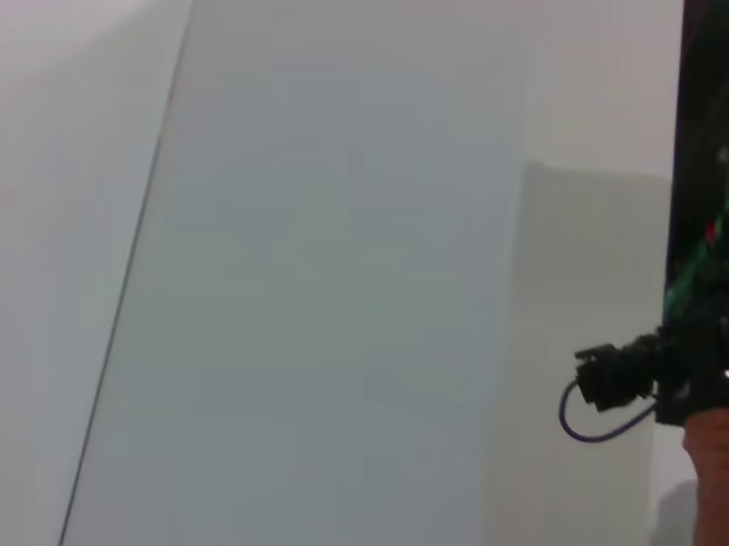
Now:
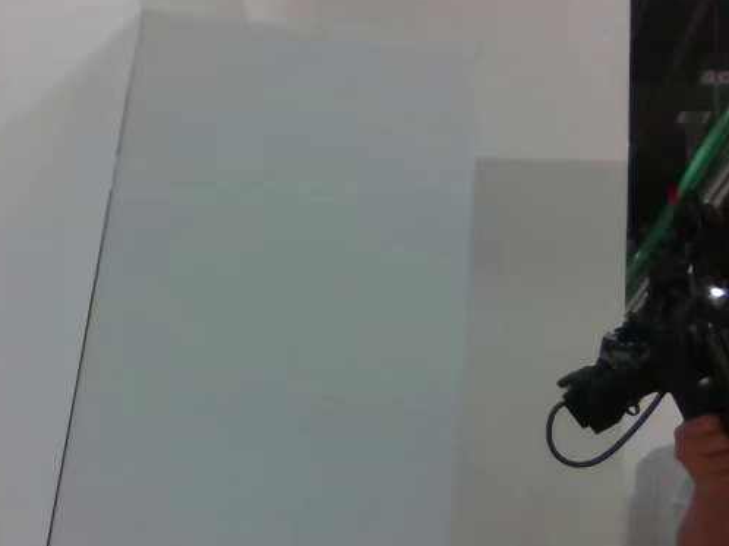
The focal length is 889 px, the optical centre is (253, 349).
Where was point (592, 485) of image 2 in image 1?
[618, 502]
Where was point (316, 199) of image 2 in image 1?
[364, 169]
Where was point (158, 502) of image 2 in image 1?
[186, 459]
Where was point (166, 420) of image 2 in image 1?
[198, 378]
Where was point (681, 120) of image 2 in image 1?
[722, 157]
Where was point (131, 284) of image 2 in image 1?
[172, 241]
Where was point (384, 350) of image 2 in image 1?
[423, 322]
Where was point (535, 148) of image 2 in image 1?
[578, 161]
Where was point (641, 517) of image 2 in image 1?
out of view
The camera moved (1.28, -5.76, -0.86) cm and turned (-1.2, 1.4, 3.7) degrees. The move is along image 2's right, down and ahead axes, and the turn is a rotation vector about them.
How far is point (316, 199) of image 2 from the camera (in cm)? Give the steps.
In image 1: (364, 169)
Lens distortion: small
Corrected for the turn = (364, 169) rotated by (1.2, -1.4, -3.7) degrees = (330, 144)
Disparity in y = 144 - 199 = -55 px
Pixels from centre = 144 - 349 = -205 px
Depth = (focal length * move down - pixels from centre * move ahead) / disparity = (889 * (-5.76) - (-205) * (-0.86)) / (-55) = (-5120.64 - 176.3) / (-55) = -5296.94 / (-55) = 96.3 cm
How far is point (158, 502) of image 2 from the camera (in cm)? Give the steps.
In image 1: (186, 459)
Lens distortion: small
Corrected for the turn = (186, 459) rotated by (1.2, -1.4, -3.7) degrees = (171, 445)
Disparity in y = 445 - 502 = -57 px
Pixels from centre = 445 - 349 = 96 px
Depth = (focal length * move down - pixels from centre * move ahead) / disparity = (889 * (-5.76) - 96 * (-0.86)) / (-57) = (-5120.64 - (-82.56)) / (-57) = -5038.08 / (-57) = 88.4 cm
